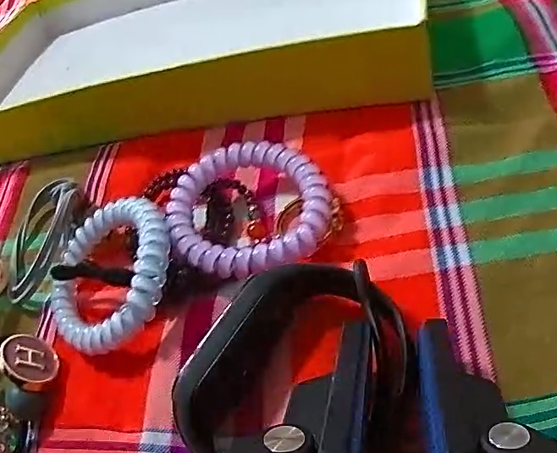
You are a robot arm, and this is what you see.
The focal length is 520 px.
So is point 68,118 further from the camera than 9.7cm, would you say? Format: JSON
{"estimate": true}
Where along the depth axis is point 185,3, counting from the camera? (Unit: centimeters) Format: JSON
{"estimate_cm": 30.9}
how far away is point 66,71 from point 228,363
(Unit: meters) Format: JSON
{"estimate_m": 0.244}
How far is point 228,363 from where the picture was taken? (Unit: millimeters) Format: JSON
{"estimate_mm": 126}
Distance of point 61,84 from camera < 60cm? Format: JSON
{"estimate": true}
